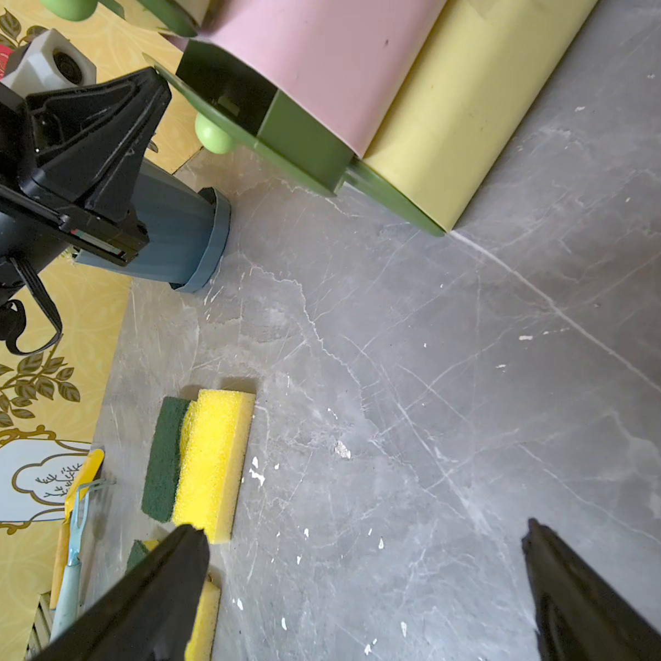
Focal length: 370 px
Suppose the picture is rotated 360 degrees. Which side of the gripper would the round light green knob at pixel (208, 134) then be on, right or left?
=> left
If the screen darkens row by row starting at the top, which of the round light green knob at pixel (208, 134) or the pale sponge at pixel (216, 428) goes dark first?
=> the round light green knob
